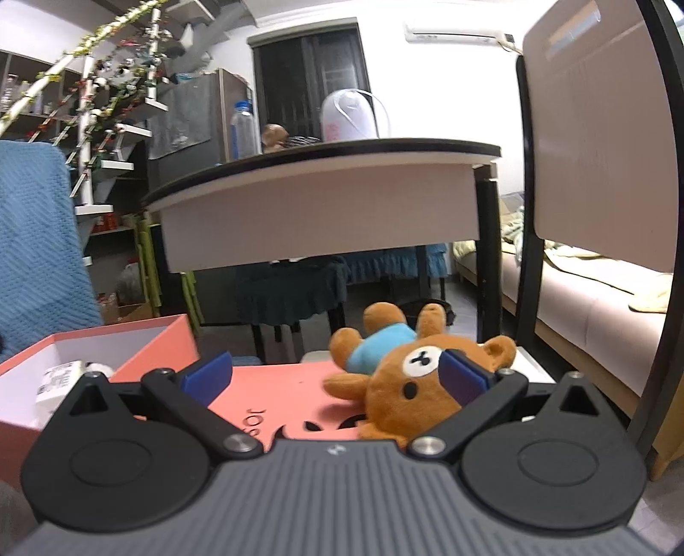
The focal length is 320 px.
Of the teddy bear at <410, 376> and the salmon-pink lid at <273, 397>, which is a longer way from the camera? the salmon-pink lid
Distance of the spot at <287, 339> from the lens (millimeters)? 1739 mm
is the spot at <77, 209> more distant from the lens than the spot at <543, 219>
Return a boolean. true
camera to the spot at <140, 362> distance pls
Use millimeters. 296 mm
What's the z-distance of the spot at <443, 397> from the camera (millimeters)? 213 mm
